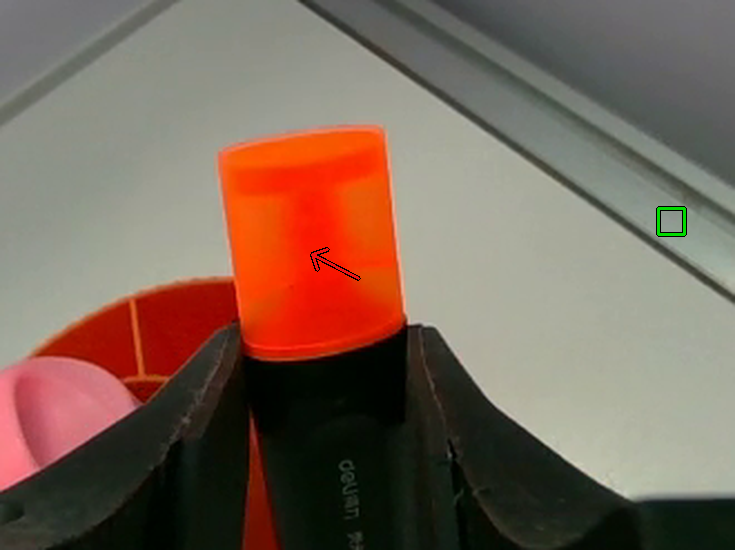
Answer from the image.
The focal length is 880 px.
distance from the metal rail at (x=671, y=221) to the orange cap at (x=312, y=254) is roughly 25 centimeters
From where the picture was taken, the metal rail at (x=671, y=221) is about 35 centimeters away.
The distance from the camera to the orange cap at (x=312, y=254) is 13 centimeters.
